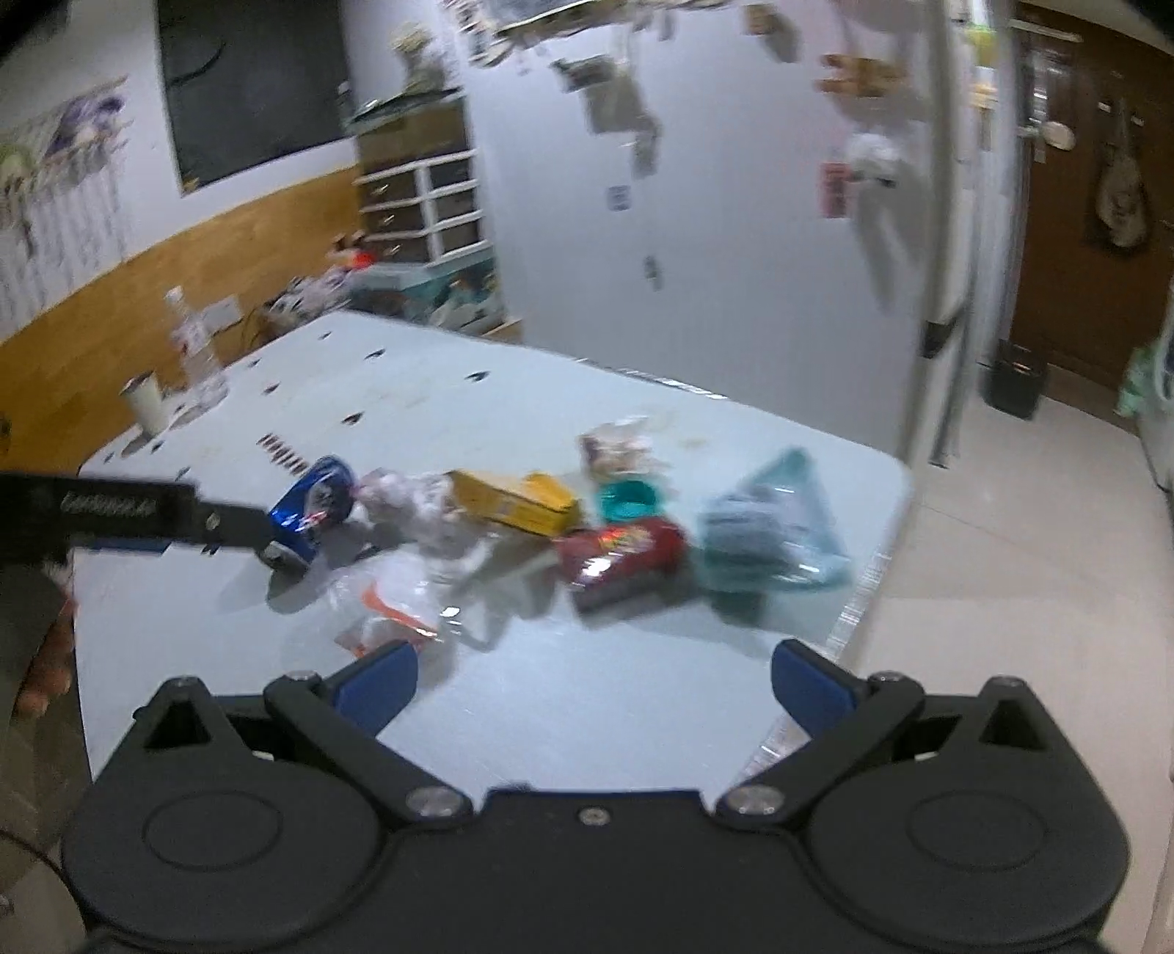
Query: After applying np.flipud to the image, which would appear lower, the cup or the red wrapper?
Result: the cup
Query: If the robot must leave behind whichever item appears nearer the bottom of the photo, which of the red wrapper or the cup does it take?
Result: the cup
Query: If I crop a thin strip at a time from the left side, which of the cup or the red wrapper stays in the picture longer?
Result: the red wrapper
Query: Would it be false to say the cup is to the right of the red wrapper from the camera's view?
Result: yes
